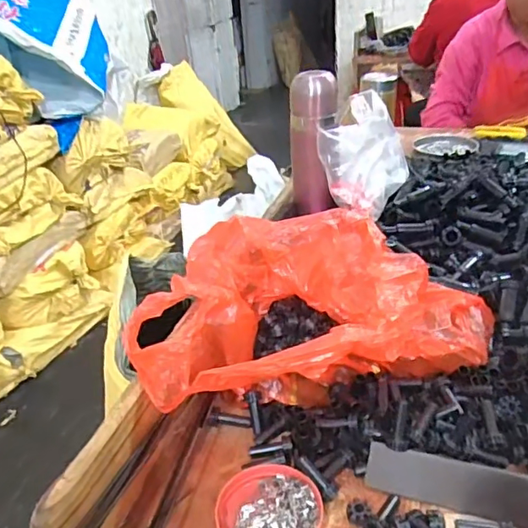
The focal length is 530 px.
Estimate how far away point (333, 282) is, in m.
0.444
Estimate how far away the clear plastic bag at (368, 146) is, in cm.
73.5
